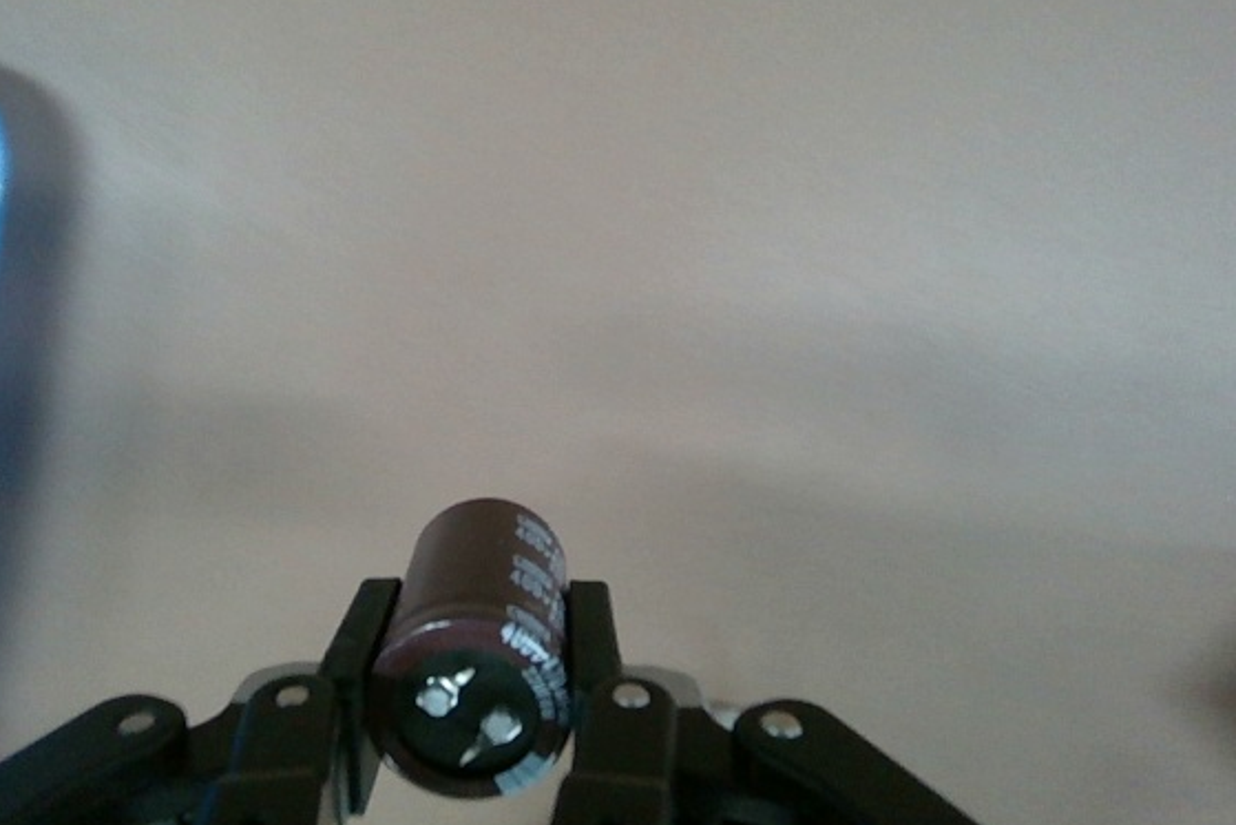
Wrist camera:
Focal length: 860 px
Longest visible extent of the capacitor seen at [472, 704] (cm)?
4.9 cm
